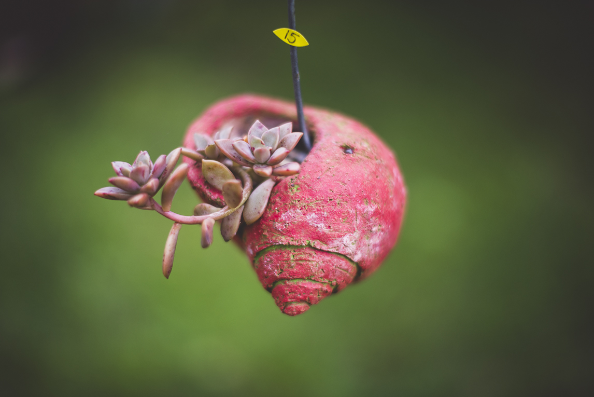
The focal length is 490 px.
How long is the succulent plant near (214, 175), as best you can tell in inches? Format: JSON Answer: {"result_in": 4.7}
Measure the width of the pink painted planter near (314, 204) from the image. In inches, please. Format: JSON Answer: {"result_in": 5.0}
